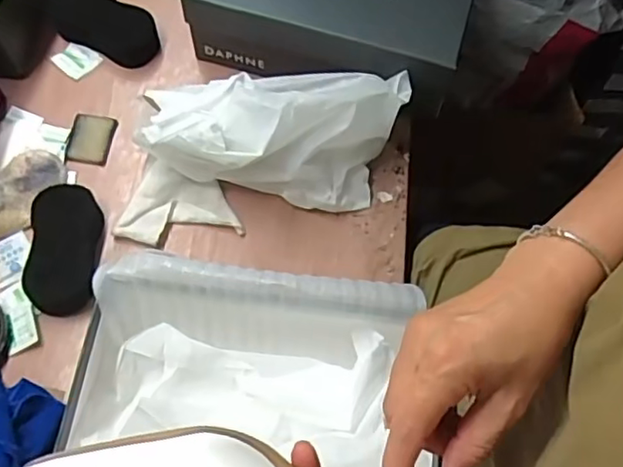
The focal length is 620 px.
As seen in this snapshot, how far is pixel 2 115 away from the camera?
0.697 metres

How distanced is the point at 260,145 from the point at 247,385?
0.732 ft

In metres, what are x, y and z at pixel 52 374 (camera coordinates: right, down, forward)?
(-0.246, 0.134, 0.587)

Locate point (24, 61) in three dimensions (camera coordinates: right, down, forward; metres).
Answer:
(-0.325, -0.195, 0.703)

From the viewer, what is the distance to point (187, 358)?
0.546 m

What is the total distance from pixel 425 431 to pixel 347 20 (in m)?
0.463

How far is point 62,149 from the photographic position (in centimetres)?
67.5

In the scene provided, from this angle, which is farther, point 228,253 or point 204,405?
point 228,253

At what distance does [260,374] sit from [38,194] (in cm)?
30.1

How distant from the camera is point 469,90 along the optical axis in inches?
40.60

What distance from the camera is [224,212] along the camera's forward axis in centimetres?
65.0

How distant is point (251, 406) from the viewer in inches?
21.55

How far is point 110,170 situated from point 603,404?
0.551 meters

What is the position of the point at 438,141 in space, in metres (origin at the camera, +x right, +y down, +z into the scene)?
(0.254, -0.184, 1.239)

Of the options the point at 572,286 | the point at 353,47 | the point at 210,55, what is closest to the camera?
the point at 572,286

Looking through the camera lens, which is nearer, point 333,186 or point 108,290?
point 108,290

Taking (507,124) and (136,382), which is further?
(507,124)

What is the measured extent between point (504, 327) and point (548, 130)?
1.036 m

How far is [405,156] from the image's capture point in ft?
2.298

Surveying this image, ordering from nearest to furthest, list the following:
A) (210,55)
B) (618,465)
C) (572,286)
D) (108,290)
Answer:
(618,465) → (572,286) → (108,290) → (210,55)

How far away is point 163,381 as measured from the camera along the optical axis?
0.541 metres

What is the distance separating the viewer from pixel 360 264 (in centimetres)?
65.0

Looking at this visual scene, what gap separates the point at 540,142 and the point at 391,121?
0.726m
